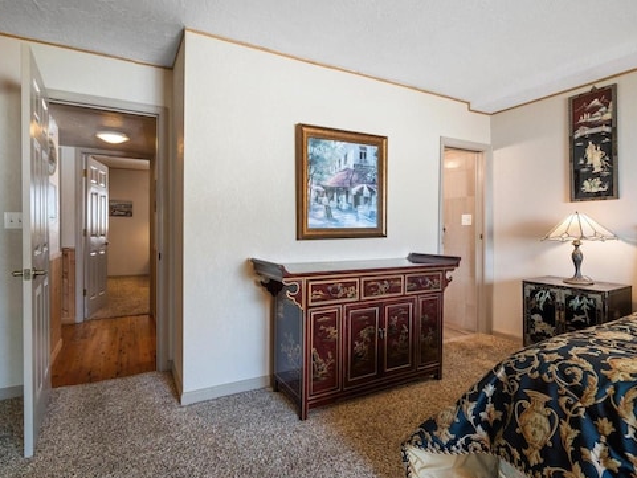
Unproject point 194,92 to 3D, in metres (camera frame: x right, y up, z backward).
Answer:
(-0.83, 0.97, -2.18)

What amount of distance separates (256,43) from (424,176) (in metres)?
1.89

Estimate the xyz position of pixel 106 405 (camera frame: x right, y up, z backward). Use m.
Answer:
(-1.38, -1.08, -2.14)

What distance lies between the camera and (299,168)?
103 inches

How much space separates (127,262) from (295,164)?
6.44 m

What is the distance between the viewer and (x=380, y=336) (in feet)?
8.07

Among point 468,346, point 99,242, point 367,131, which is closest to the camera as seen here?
point 367,131

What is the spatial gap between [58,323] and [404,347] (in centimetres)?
317

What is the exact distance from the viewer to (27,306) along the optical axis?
5.24 ft

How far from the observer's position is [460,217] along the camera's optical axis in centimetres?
421

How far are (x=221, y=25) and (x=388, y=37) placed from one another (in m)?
1.13

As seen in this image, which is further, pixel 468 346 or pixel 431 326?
pixel 468 346

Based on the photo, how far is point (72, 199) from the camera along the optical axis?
3890 millimetres

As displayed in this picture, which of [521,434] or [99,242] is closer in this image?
[521,434]

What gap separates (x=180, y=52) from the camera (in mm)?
2298

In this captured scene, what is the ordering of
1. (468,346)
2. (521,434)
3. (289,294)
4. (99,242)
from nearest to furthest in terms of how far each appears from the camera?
(521,434) < (289,294) < (468,346) < (99,242)

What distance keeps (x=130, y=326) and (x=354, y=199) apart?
301 cm

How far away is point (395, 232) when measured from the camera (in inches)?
125

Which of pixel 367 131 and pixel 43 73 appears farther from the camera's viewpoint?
pixel 367 131

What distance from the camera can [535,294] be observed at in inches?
127

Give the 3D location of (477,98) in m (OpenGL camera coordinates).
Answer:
(1.56, 1.41, -3.64)

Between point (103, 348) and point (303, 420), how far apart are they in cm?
222

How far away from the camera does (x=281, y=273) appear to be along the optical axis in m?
2.04
